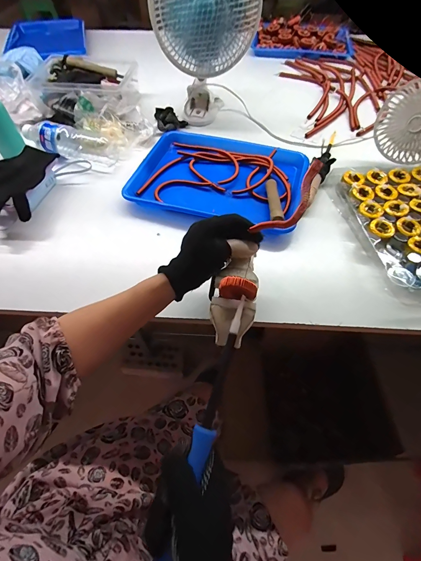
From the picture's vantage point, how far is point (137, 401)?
103.2 cm

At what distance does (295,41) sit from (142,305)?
3.715ft

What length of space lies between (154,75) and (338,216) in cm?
104.9

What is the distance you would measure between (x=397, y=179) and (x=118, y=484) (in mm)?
736

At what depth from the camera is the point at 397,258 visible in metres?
0.463

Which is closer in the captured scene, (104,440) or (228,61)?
(104,440)

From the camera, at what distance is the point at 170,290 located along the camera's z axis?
35.0cm

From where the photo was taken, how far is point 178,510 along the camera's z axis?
0.252 m

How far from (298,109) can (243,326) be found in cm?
70.9

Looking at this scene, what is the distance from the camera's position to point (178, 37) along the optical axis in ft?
1.987

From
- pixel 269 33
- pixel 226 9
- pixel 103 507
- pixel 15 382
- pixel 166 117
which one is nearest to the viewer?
pixel 15 382

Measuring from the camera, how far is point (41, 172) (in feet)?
1.773

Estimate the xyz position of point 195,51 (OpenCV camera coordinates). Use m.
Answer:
(-0.031, -0.467, 0.595)

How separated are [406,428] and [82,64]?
5.245 feet

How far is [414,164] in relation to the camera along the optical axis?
1.935 feet

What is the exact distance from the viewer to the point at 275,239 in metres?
0.517

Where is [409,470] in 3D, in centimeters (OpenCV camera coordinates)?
(68.0, 65.1, 97.6)

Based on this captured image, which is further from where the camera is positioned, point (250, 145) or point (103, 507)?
point (250, 145)

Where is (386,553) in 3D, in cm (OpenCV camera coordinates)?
(56.5, 87.5, 90.8)

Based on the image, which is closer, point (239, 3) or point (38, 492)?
point (38, 492)

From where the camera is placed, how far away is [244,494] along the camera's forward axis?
0.555m

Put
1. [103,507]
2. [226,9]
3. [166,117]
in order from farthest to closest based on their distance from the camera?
1. [166,117]
2. [226,9]
3. [103,507]

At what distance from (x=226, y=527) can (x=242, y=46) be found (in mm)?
812
